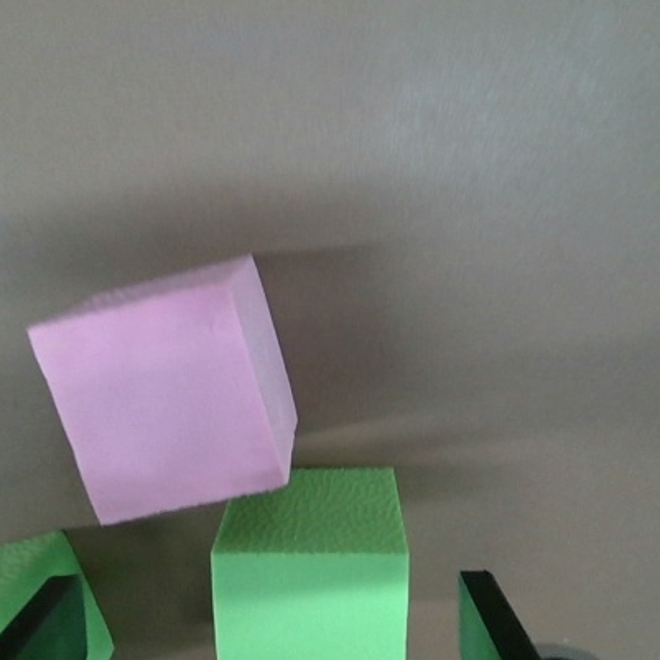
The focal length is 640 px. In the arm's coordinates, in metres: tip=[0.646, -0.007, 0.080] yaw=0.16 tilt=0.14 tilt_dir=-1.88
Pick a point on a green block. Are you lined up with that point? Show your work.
Green block: pixel (308, 553)
Where the gripper would land: (298, 452)
Offset right in the image: about 0.007 m
Offset up in the image: about -0.010 m
Image right, in the arm's axes = (cos(yaw), sin(yaw)) = (cos(0.16), sin(0.16)) = (0.987, 0.159)
Image up, in the arm's axes = (-sin(yaw), cos(yaw)) = (-0.159, 0.987)
Move = offset right * image right + offset up * image up = 0.007 * (0.987, 0.159) + (-0.010) * (-0.159, 0.987) = (0.008, -0.009) m
Goal = tip + move = (0.646, -0.007) + (0.008, -0.009) = (0.654, -0.016) m
Length of the move = sqrt(0.008^2 + (-0.009)^2) = 0.012 m
Lined up (within 0.02 m)? 0.012 < 0.02, so yes
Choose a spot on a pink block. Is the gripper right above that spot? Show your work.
Pink block: pixel (163, 371)
Where the gripper would land: (298, 452)
Offset right in the image: about -0.033 m
Offset up in the image: about 0.049 m
Image right, in the arm's axes = (cos(yaw), sin(yaw)) = (cos(0.16), sin(0.16)) = (0.987, 0.159)
Image up, in the arm's axes = (-sin(yaw), cos(yaw)) = (-0.159, 0.987)
Move = offset right * image right + offset up * image up = -0.033 * (0.987, 0.159) + 0.049 * (-0.159, 0.987) = (-0.040, 0.043) m
Goal = tip + move = (0.646, -0.007) + (-0.040, 0.043) = (0.606, 0.036) m
Length of the move = sqrt((-0.040)^2 + 0.043^2) = 0.059 m
Lined up (within 0.02 m)? 0.059 >= 0.02, so no
